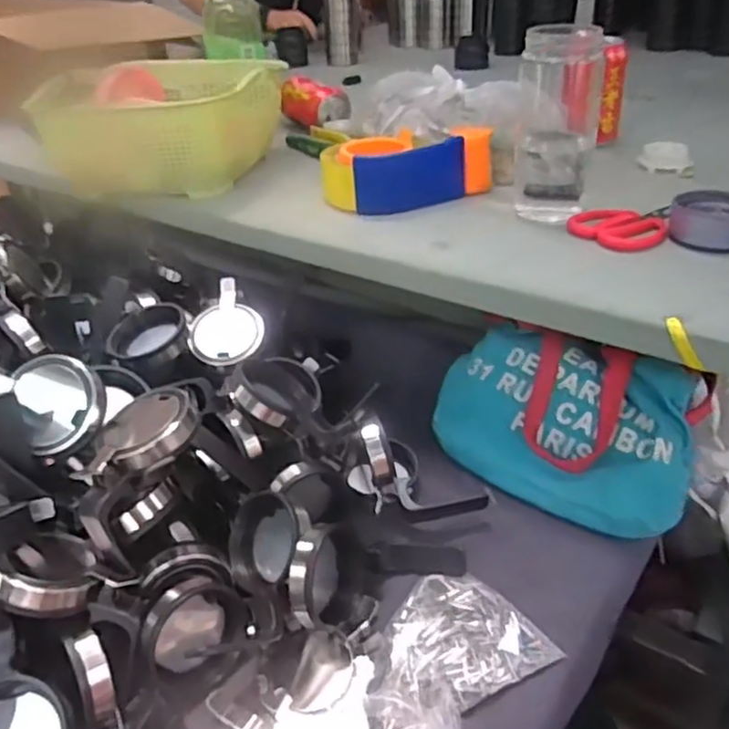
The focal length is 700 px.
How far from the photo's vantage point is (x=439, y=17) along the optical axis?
136.6cm

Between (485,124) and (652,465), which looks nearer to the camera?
(652,465)

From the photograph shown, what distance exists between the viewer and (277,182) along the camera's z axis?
2.440 ft

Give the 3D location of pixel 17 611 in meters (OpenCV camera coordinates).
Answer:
(-0.213, 0.152, 0.431)

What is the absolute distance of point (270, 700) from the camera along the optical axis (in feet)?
1.52

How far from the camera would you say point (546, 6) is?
1224mm

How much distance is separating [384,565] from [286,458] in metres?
0.12

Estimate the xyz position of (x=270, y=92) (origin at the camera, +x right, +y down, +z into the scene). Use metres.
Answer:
(-0.105, -0.304, 0.764)

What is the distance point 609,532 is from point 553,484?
54 millimetres

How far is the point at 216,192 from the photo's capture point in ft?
2.44

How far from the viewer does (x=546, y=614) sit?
516 millimetres

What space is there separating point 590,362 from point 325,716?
1.156 feet

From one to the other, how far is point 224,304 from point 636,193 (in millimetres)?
416

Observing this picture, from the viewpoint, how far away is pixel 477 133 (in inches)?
26.85

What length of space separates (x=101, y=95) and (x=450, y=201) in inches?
17.18

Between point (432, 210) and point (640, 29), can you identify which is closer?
point (432, 210)

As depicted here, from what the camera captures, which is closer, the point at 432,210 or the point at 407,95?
the point at 432,210

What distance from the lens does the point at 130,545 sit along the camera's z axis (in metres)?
0.48

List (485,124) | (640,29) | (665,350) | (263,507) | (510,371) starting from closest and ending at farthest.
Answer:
(665,350)
(263,507)
(510,371)
(485,124)
(640,29)

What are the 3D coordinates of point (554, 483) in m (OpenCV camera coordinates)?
(0.152, 0.095, 0.568)

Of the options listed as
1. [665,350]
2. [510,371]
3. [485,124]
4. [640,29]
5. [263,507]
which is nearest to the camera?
[665,350]

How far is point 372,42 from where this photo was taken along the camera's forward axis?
152.1cm

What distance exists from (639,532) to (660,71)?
3.195 ft
